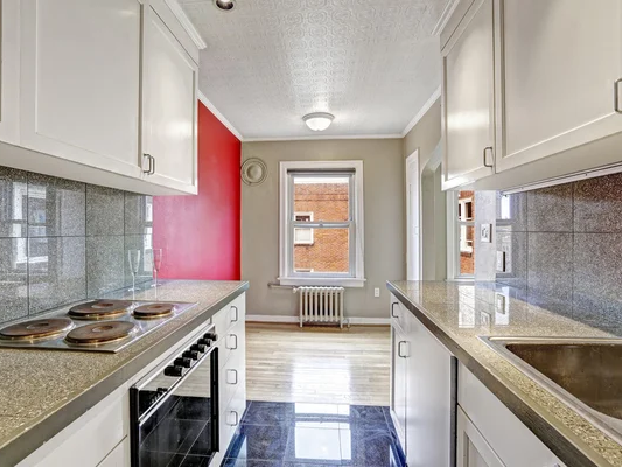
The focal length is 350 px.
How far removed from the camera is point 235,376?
1.95 meters

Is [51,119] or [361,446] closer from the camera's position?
[51,119]

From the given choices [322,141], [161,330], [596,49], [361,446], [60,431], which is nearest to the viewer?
[60,431]

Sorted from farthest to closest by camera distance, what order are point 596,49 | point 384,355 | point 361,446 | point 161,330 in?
point 384,355
point 361,446
point 161,330
point 596,49

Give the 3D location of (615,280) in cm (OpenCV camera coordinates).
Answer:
(108, 17, 130)

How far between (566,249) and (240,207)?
11.9ft

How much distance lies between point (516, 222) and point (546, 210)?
0.76ft

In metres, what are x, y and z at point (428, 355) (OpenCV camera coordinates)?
(0.46, 0.47, 1.38)

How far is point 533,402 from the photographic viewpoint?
27.6 inches

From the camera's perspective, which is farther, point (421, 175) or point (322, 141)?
point (322, 141)

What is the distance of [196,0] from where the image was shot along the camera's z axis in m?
1.70

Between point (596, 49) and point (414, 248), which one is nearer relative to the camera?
point (596, 49)

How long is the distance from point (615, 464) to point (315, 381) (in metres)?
2.47

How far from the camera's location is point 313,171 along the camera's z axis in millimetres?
4475

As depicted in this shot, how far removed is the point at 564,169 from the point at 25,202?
2017 mm

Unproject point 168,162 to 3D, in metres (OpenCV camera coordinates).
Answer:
(-0.73, -0.36, 1.75)

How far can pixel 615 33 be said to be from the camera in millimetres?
840

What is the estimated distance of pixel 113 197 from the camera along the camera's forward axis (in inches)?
70.6

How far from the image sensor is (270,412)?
91.9 inches

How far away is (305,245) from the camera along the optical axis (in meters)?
4.56

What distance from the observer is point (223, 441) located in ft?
5.56

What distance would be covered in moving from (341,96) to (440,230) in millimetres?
1668

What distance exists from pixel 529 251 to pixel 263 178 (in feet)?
10.8
